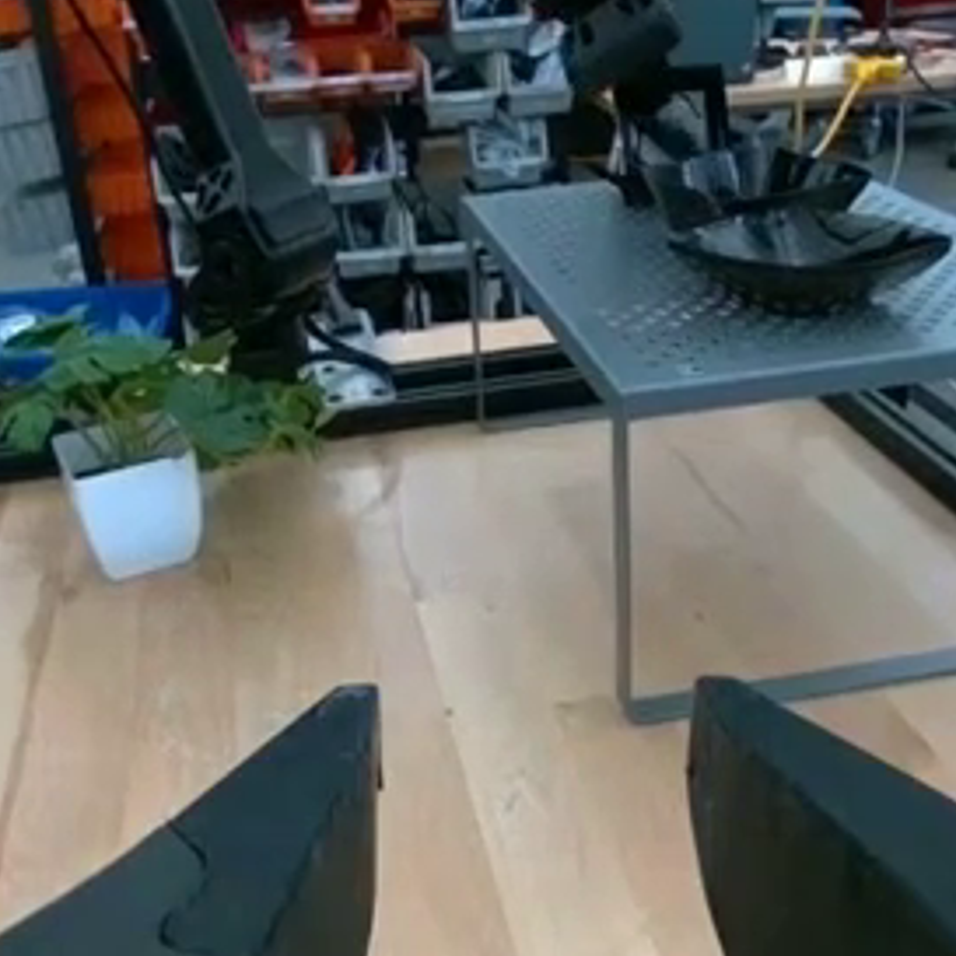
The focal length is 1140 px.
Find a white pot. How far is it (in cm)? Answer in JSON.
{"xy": [134, 502], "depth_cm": 59.7}
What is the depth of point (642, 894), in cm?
40.7
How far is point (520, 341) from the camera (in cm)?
83.7
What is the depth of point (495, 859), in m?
0.427
